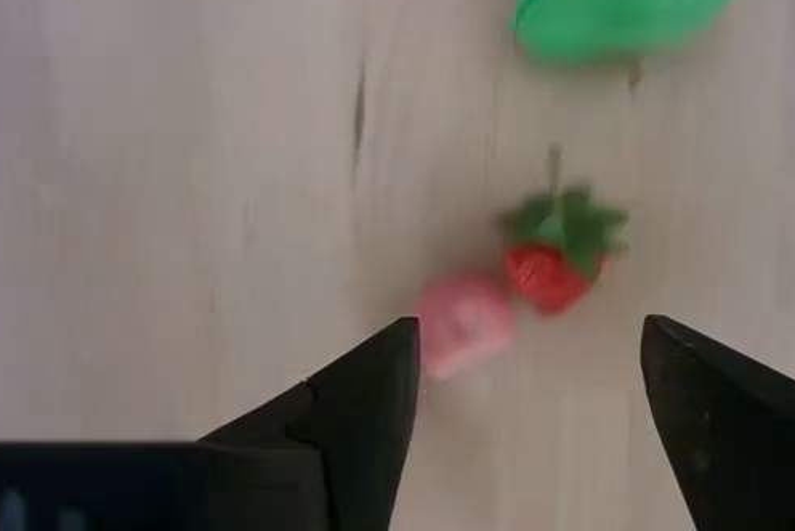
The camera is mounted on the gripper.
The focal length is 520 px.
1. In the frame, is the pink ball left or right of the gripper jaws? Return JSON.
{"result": "left"}
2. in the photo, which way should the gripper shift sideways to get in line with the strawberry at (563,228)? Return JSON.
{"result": "right"}
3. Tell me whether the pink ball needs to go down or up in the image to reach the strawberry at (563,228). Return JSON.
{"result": "up"}
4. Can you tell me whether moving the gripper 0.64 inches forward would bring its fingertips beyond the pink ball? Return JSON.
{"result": false}
